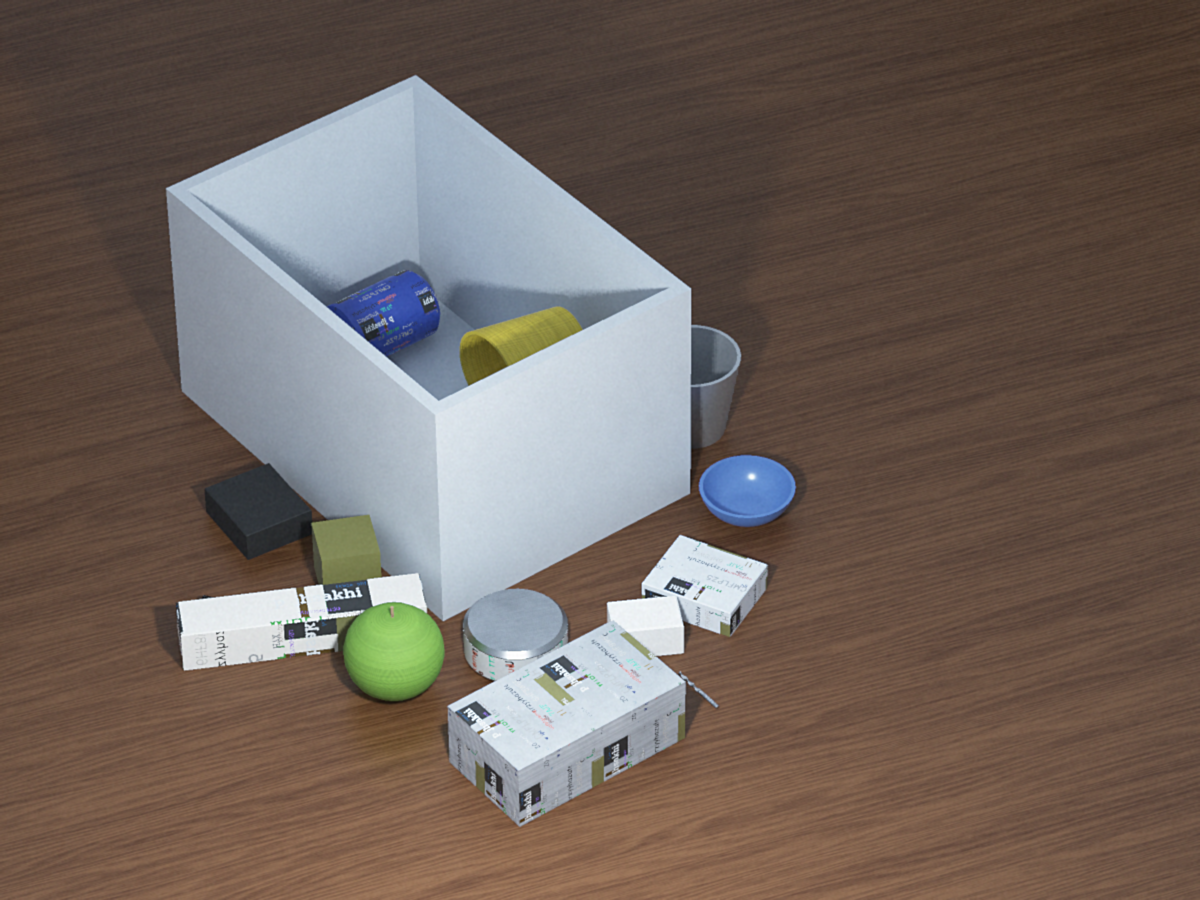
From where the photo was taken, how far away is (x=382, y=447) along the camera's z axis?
414.6 centimetres

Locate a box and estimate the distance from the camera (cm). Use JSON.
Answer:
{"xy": [258, 511], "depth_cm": 425.2}

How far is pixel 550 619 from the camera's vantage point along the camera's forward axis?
13.567 ft

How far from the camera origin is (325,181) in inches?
172.29

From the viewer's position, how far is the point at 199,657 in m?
4.136

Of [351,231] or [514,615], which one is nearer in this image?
[514,615]

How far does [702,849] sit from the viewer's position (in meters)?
3.981

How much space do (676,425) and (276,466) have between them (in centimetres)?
34.8

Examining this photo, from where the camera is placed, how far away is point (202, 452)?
435.4 cm

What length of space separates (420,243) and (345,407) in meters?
0.356

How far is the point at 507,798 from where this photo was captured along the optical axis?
399.8 centimetres

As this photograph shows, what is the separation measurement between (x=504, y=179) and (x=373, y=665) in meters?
0.484

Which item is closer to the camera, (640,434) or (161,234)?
(640,434)

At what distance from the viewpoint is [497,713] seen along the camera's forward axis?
13.156 ft

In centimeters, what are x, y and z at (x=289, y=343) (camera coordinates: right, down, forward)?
(-25.6, -8.8, 420.6)

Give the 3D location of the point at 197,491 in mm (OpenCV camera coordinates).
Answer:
(-341, 35, 4315)

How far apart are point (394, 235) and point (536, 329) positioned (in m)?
0.282
